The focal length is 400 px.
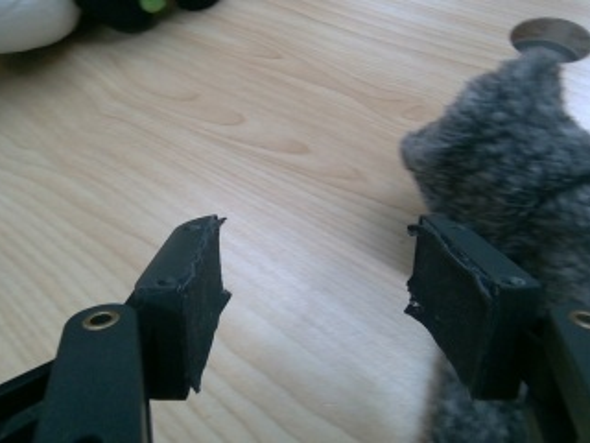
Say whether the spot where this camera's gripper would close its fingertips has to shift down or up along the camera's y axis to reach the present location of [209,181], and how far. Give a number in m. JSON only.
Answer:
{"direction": "up", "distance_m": 0.029}

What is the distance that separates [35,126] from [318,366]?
0.248 metres

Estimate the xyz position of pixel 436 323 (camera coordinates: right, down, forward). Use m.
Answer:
(0.030, 0.022, 0.087)

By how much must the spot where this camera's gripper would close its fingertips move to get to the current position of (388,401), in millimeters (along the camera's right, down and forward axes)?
(31, 65, 48)

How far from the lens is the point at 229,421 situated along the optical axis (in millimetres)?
162

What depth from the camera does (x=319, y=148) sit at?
23.5 cm

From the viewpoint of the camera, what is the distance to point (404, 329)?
17.5 cm

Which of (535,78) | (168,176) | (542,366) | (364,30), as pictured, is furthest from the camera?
(364,30)

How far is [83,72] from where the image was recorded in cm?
29.8

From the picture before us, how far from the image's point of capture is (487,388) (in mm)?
73

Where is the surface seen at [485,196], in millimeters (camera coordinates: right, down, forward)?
(73, -10, 154)

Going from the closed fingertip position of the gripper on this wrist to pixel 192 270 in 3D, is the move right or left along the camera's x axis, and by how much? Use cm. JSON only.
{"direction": "left", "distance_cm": 2.5}

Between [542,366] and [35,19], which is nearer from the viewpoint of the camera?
[542,366]

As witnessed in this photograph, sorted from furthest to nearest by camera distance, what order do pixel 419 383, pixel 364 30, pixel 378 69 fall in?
pixel 364 30
pixel 378 69
pixel 419 383

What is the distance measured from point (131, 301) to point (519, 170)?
14.0 centimetres

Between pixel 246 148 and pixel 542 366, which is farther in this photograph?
pixel 246 148

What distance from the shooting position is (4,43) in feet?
0.914

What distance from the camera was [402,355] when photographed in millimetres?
170

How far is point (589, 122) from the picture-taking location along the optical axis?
0.226 m

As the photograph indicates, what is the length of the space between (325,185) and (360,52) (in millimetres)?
117

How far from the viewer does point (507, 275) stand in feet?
0.234

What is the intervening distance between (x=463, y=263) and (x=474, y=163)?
9.2cm

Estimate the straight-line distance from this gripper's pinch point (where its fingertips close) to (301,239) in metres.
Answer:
0.092

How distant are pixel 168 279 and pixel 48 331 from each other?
159 millimetres

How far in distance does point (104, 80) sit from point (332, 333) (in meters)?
0.246

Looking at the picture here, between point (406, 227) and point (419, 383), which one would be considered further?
point (406, 227)

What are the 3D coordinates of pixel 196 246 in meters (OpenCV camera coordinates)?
(-0.021, 0.005, 0.084)
